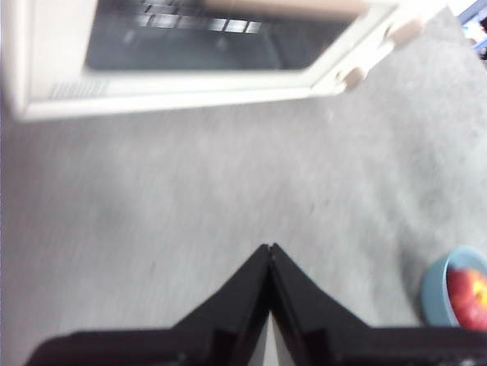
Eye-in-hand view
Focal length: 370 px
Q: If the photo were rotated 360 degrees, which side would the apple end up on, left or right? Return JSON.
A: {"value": "right"}
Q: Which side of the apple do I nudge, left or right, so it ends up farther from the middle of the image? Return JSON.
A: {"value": "left"}
